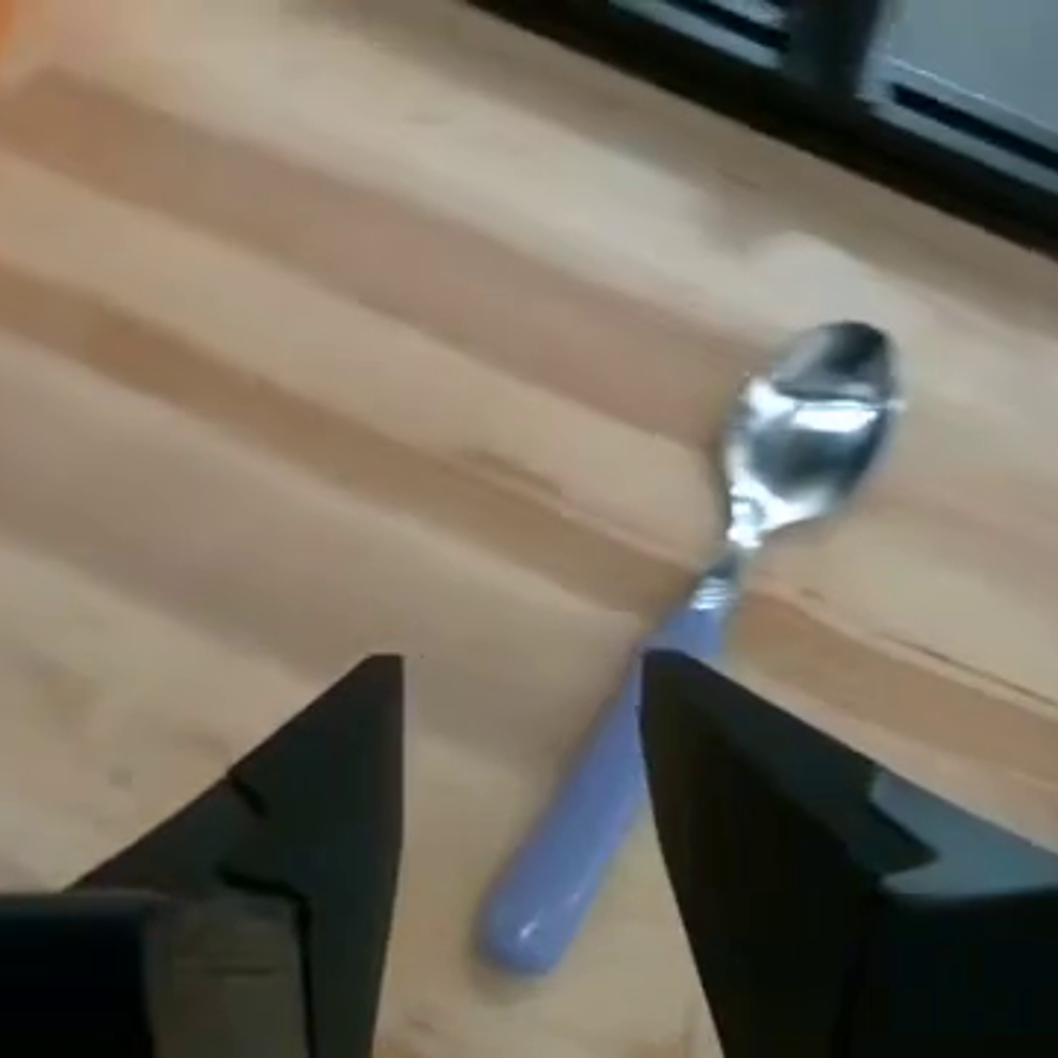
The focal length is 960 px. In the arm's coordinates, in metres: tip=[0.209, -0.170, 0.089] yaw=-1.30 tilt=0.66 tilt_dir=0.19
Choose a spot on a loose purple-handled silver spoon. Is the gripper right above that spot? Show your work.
Loose purple-handled silver spoon: at (686, 630)
Going straight down, the gripper lands at: (459, 753)
Gap right in the image ≈ 0.053 m
Gap up in the image ≈ 0.028 m
Image right, in the arm's axes = (cos(yaw), sin(yaw)) = (cos(-1.30), sin(-1.30)) = (0.267, -0.964)
Image up, in the arm's axes = (-sin(yaw), cos(yaw)) = (0.964, 0.267)
Move = gap right × image right + gap up × image up = 0.053 × (0.267, -0.964) + 0.028 × (0.964, 0.267) = (0.041, -0.044) m
New position = tip + move = (0.209, -0.170) + (0.041, -0.044) = (0.250, -0.214) m
Length of the move = √(0.041² + (-0.044)²) = 0.060 m
Lined up (within 0.02 m)? 0.060 ≥ 0.02, so no
